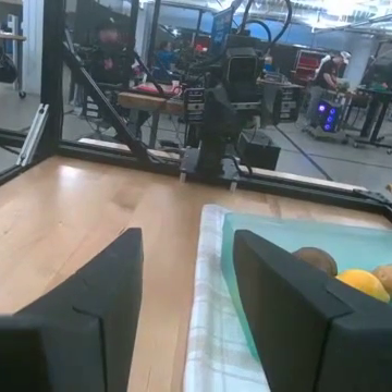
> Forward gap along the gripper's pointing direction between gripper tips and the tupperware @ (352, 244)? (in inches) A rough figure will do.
12 inches.
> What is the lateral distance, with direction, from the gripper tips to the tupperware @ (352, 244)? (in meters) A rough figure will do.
0.25 meters to the right.
